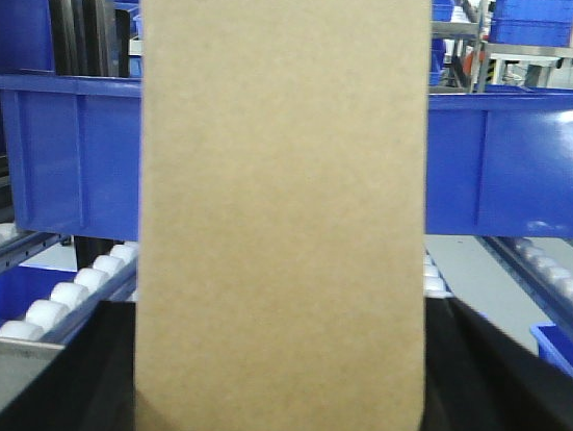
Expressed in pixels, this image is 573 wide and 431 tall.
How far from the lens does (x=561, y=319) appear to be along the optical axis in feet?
2.039

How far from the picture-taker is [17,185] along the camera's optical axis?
0.565 meters

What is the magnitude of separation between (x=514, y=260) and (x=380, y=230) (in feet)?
2.308

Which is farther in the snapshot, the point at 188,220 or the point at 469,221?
the point at 469,221

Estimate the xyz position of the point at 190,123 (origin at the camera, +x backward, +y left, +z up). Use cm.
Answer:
(-7.2, 1.4, 1.3)

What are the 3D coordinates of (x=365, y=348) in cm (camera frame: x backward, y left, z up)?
(-8.0, -1.2, -2.0)

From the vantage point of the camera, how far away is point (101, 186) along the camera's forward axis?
546 millimetres

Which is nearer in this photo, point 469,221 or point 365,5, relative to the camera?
point 365,5

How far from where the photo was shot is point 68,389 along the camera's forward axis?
74mm

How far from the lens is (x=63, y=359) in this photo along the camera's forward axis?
0.261 ft

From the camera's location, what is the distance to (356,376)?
8.0cm

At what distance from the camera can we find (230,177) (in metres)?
0.073

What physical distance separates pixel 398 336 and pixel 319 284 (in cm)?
1.5

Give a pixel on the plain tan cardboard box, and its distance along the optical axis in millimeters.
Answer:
(282, 200), 73 millimeters

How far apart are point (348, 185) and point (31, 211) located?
0.582 meters

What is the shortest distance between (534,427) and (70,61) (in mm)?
873

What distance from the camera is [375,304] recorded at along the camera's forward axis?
79mm
